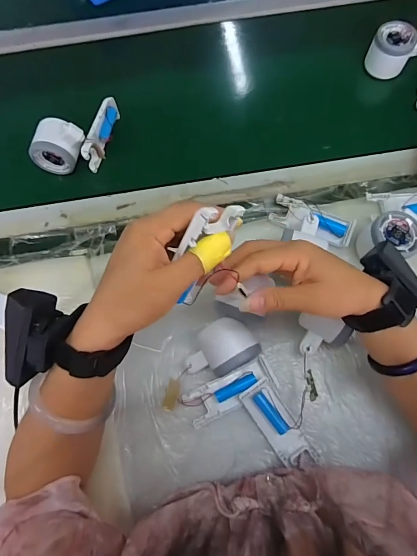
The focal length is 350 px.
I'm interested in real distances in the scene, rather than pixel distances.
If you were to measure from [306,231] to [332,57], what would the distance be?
448mm

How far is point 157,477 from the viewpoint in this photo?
14.99 inches

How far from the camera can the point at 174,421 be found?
0.400m

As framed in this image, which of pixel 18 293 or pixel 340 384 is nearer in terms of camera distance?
pixel 18 293

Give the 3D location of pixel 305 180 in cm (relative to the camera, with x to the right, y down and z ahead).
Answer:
(13.7, -13.7, 49.2)

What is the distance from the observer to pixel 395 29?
51.1 centimetres

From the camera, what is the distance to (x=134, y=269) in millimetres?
249

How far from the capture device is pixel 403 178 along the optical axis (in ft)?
1.589

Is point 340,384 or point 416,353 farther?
point 340,384

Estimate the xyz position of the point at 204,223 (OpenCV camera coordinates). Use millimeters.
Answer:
(-3, -38, 241)

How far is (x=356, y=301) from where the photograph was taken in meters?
0.300

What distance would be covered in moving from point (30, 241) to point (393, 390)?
0.479 m

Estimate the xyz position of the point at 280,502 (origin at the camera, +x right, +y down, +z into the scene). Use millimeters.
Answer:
(62, 192, 299)

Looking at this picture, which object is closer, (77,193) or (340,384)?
(340,384)

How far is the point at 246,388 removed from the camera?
0.395 metres

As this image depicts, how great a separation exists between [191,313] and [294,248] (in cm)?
17.1

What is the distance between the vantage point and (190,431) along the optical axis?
396mm

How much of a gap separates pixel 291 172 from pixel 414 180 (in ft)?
0.538

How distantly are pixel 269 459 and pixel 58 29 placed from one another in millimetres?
742

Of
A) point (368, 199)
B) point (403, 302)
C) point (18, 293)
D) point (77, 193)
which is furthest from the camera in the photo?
point (77, 193)

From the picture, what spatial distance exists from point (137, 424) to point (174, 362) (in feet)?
0.261

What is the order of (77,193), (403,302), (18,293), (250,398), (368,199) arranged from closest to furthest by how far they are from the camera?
(18,293)
(403,302)
(250,398)
(368,199)
(77,193)

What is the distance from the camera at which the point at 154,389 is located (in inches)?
16.22
